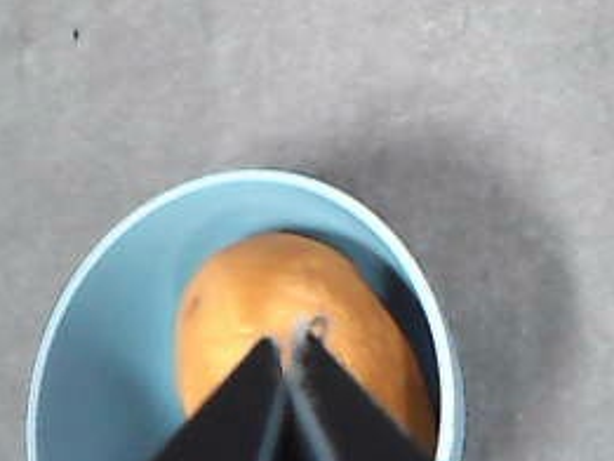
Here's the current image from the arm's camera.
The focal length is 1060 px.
A straight line from the spot at [29, 147] to the bowl located at [102, 384] would be 11.8 cm long.
Along the camera's viewing axis, the spot at [521, 165] is 30.4 cm out.
The spot at [419, 405] and the spot at [64, 429] are 9.7 cm apart.
Going straight from the spot at [222, 156] to the spot at [351, 457] covers 25.7 cm.
Between the spot at [521, 165] and the spot at [283, 52], the distance is 9.1 cm.
In this image, the depth of the bowl located at [102, 384] is roughly 30.6 cm.
The spot at [64, 429] appears at a camera distance of 29.3 cm.
In this image, the depth of the spot at [419, 405] is roughly 27.2 cm.
